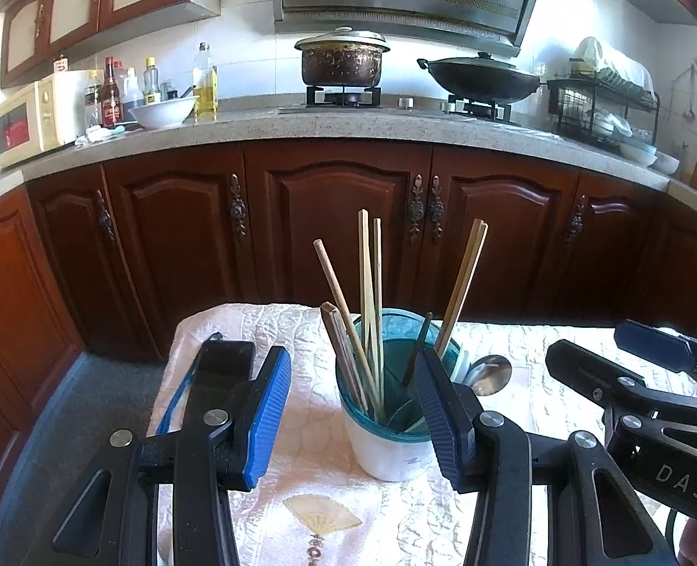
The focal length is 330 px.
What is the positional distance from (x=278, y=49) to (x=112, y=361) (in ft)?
4.376

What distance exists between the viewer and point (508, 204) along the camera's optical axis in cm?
69.2

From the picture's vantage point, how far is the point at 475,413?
3.34 inches

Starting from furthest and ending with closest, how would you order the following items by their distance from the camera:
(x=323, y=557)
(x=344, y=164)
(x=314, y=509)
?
(x=344, y=164) > (x=314, y=509) > (x=323, y=557)

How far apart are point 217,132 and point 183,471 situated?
2.218ft

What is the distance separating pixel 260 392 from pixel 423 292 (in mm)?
766

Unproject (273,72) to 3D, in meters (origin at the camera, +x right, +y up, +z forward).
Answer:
(-0.276, 0.763, 0.999)

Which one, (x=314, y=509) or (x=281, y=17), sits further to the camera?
(x=281, y=17)

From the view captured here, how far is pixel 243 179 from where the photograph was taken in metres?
0.667

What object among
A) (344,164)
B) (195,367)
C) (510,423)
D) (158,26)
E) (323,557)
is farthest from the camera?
(158,26)

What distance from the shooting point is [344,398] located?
0.801ft

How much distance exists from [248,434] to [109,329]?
1184mm

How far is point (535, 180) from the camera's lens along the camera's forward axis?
65.4cm

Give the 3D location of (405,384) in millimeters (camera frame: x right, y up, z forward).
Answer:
(55, -98, 304)

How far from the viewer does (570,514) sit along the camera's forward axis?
5.0cm

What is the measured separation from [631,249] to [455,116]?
0.688m

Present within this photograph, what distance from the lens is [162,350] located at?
0.968 meters

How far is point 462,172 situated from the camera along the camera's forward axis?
65.6 cm

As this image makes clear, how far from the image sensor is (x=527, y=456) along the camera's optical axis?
64 mm

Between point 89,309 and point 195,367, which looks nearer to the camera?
point 195,367

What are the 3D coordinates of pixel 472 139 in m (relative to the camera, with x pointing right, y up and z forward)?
(0.255, 0.296, 0.599)

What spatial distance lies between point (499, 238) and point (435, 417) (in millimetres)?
750

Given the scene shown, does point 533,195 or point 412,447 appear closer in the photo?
point 412,447
